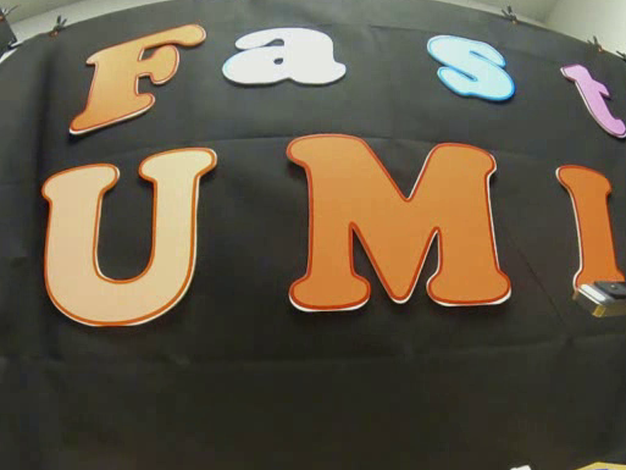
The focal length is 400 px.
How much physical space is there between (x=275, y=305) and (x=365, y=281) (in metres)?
0.14

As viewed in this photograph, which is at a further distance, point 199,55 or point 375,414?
point 199,55

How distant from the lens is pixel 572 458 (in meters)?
0.56

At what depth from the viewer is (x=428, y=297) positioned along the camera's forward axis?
0.60m

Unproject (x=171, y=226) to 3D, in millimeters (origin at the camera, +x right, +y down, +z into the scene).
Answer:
(-221, -22, 587)

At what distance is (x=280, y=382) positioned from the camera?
0.54 metres

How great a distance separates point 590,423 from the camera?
0.58m

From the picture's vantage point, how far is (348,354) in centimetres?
56.1

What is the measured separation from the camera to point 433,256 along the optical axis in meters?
0.62

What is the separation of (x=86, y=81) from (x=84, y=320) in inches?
23.97

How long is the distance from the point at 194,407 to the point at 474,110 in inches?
32.83

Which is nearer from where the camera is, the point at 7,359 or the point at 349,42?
the point at 7,359

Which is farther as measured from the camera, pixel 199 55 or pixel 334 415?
pixel 199 55

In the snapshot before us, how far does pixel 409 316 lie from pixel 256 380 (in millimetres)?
263

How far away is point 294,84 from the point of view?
739 millimetres

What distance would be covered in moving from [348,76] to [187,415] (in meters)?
0.78

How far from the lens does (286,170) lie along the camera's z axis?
25.29 inches

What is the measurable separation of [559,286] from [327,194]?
0.48 metres

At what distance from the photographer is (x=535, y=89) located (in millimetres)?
818

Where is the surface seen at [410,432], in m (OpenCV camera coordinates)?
(0.161, 0.353, 0.537)

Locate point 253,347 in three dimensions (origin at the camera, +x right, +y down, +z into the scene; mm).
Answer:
(-89, 186, 548)
